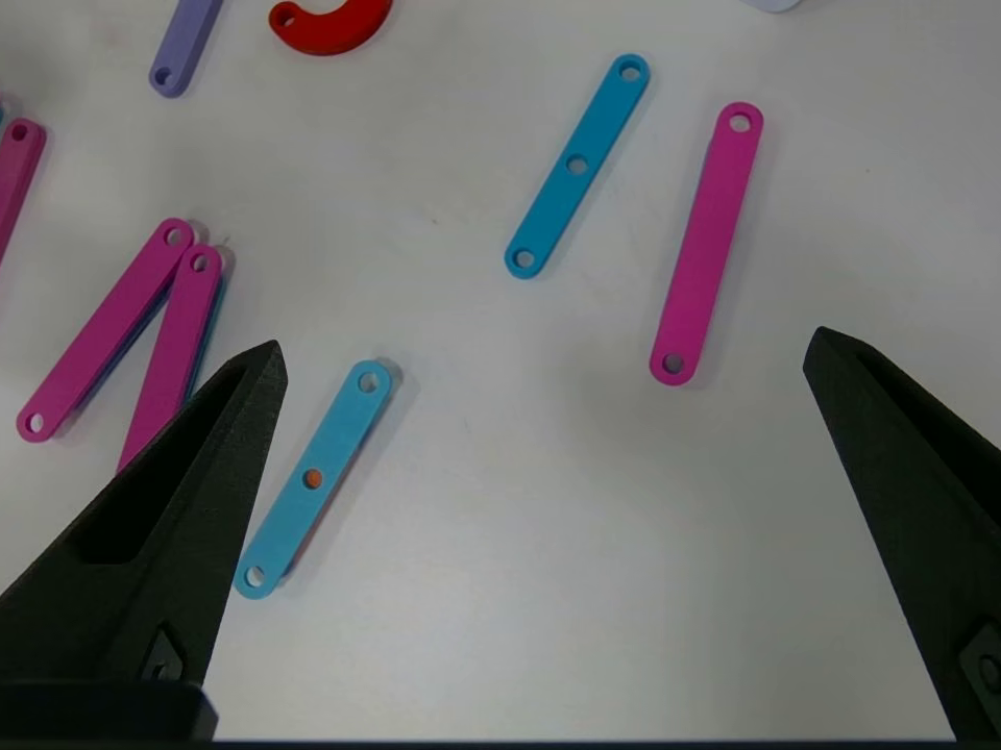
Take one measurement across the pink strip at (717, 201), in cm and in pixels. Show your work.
Actual size ≈ 13.3 cm
Edges: (667, 384), (745, 103)
Size in pixels = √((745 − 667)² + (384 − 103)²) = 292 px
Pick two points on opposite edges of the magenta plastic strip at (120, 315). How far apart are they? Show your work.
Actual size ≈ 13.1 cm
Edges: (27, 440), (188, 224)
Size in pixels = √((188 − 27)² + (440 − 224)²) = 269 px
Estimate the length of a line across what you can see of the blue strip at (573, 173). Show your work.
Actual size ≈ 12.1 cm
Edges: (515, 276), (640, 57)
Size in pixels = √((640 − 515)² + (276 − 57)²) = 252 px
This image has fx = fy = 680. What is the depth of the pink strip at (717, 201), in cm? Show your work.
Distance = focal length × actual size ÷ size in pixels = 680 × 13.3 ÷ 292 = 31.0 cm
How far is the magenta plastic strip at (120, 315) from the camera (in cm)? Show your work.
Distance = focal length × actual size ÷ size in pixels = 680 × 13.1 ÷ 269 = 33.1 cm
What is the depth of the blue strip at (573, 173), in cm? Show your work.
Distance = focal length × actual size ÷ size in pixels = 680 × 12.1 ÷ 252 = 32.7 cm
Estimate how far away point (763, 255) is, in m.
0.31
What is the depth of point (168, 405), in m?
0.32
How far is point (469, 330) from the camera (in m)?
0.32
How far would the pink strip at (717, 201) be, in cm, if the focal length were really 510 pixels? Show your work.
Distance = focal length × actual size ÷ size in pixels = 510 × 13.3 ÷ 292 = 23.2 cm
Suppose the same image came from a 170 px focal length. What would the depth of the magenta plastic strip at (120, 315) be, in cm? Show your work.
Distance = focal length × actual size ÷ size in pixels = 170 × 13.1 ÷ 269 = 8.3 cm
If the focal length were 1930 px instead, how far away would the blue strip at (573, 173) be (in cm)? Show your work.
Distance = focal length × actual size ÷ size in pixels = 1930 × 12.1 ÷ 252 = 92.7 cm
